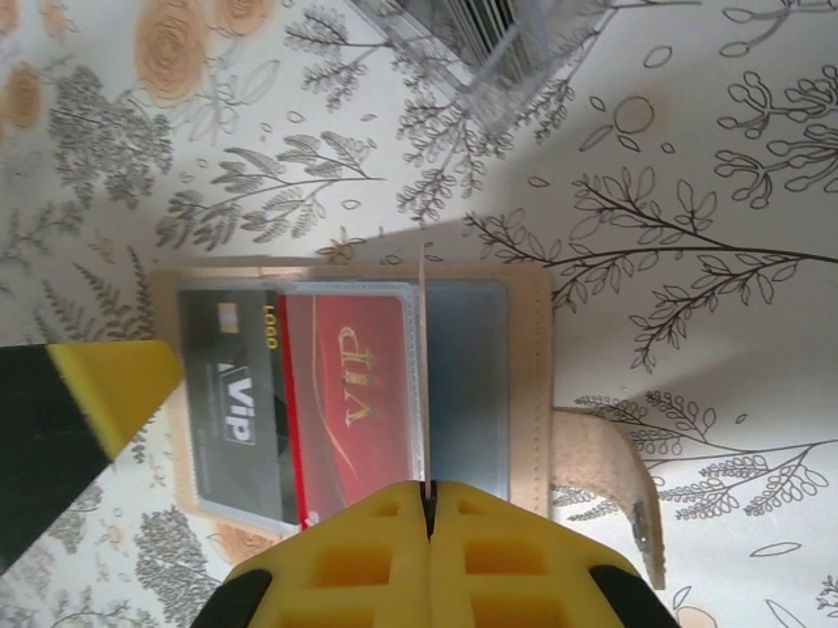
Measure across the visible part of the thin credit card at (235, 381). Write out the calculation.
Physical size ≈ 9.0 cm
Edge pixels: (227, 289), (248, 523)
Size in pixels = √((248 − 227)² + (523 − 289)²) = 235 px
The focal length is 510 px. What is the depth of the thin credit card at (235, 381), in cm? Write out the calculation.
Distance = focal length × physical size / size in pixels = 510 × 9.0 / 235 = 19.5 cm
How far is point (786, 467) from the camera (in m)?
0.120
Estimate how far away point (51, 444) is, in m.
0.131
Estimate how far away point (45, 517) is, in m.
0.129
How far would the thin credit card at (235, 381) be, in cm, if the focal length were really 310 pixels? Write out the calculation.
Distance = focal length × physical size / size in pixels = 310 × 9.0 / 235 = 11.9 cm
